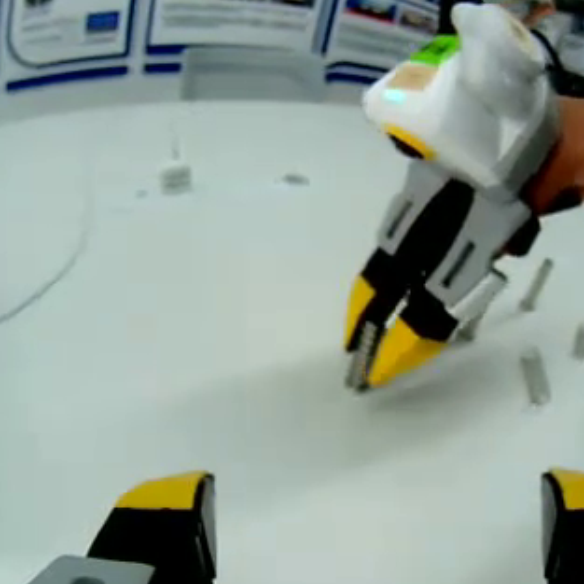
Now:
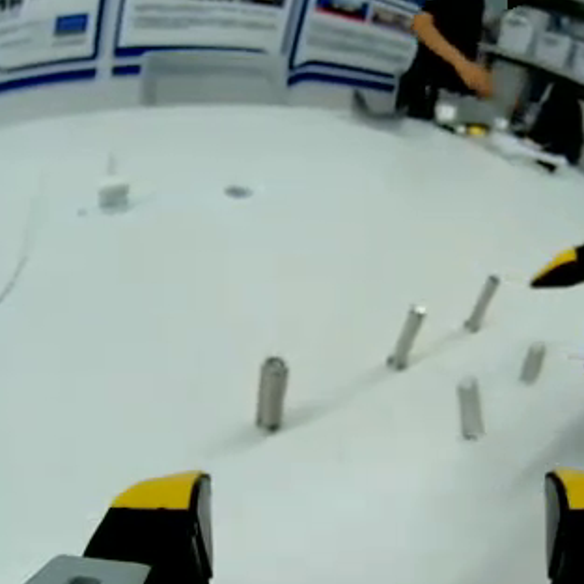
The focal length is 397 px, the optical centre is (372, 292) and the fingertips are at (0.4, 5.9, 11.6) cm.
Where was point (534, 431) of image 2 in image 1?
out of view
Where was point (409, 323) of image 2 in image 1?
[472, 301]
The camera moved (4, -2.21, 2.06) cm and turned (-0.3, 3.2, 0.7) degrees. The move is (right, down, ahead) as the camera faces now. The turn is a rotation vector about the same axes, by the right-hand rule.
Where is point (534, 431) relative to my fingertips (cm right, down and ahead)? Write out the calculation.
Match in image 1: out of view, so can't triangulate
Estimated depth: about 28.4 cm
Right of the camera: about 12.9 cm
Down from the camera: about 11.1 cm
From the fingertips = (right, down, depth) - fingertips = (12.9, 11.1, 28.4) - (0.4, 5.9, 11.6) = (12.5, 5.2, 16.8) cm
Would closing now pinch that exact spot? no
